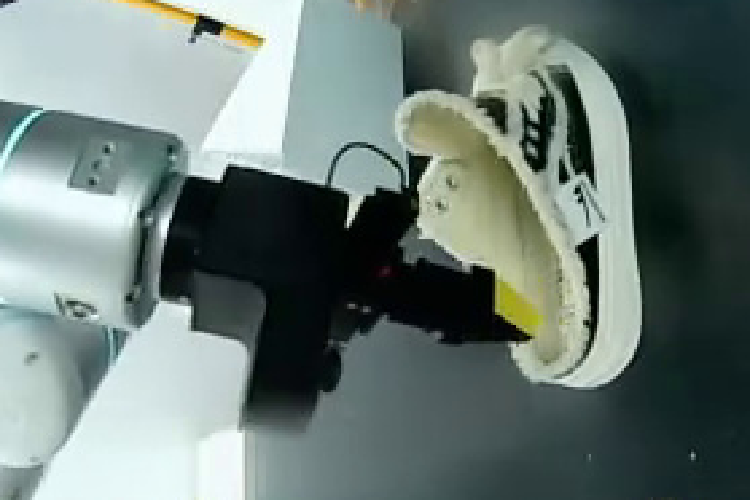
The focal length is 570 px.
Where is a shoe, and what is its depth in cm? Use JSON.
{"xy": [528, 176], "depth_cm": 28.3}
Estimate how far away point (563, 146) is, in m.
0.316
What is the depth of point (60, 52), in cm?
142.3
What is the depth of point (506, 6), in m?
0.485
